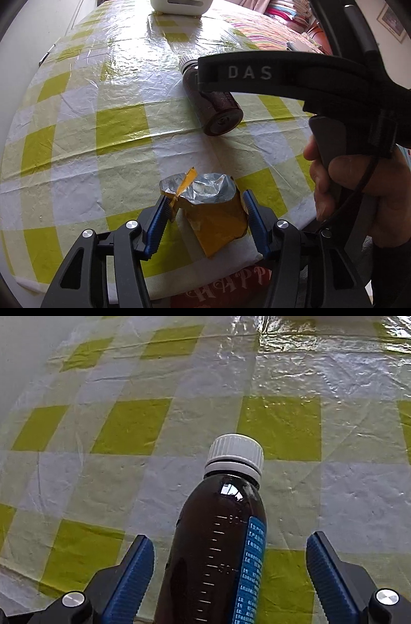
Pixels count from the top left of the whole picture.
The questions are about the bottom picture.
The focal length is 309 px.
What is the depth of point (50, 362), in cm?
33.6
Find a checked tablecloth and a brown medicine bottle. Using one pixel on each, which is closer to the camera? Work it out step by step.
Checked tablecloth: pixel (355, 429), depth ≈ 19.1 cm
Brown medicine bottle: pixel (210, 570), depth ≈ 11.8 cm
Comparison: 11.8 < 19.1
Answer: brown medicine bottle
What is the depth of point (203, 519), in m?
0.13
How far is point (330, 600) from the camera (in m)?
0.09
